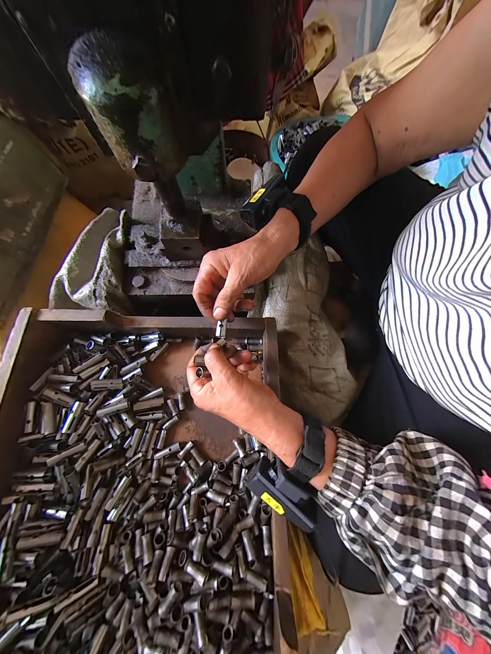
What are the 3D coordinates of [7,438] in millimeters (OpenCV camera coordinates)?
(-275, 129, 243)

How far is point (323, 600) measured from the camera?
0.951 feet

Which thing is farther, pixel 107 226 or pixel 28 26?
pixel 107 226

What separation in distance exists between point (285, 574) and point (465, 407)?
261 millimetres

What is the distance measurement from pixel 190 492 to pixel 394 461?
243 millimetres

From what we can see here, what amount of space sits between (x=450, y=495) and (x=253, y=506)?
19.4 centimetres

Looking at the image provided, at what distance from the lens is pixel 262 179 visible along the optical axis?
405 millimetres

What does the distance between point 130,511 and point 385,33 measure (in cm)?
134.8

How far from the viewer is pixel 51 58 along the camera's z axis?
0.134 metres

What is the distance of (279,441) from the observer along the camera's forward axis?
0.204m

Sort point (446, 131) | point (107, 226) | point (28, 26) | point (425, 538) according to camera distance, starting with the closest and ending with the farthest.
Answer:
1. point (28, 26)
2. point (425, 538)
3. point (446, 131)
4. point (107, 226)

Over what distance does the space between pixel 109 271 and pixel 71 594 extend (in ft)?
1.256

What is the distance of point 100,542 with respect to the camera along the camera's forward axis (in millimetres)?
246

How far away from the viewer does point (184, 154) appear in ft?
0.602

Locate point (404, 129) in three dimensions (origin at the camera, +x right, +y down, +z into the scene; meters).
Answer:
(0.175, -0.218, 0.231)

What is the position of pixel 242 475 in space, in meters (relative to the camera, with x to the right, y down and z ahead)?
(-0.003, 0.197, 0.278)

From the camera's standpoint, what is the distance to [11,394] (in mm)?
248

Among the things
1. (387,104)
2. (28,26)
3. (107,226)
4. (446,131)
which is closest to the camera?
(28,26)

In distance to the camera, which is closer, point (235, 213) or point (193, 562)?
point (193, 562)

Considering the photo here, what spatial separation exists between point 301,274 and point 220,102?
0.259m

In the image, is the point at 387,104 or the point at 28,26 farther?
the point at 387,104

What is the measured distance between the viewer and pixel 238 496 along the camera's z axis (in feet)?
0.851

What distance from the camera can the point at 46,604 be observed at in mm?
216
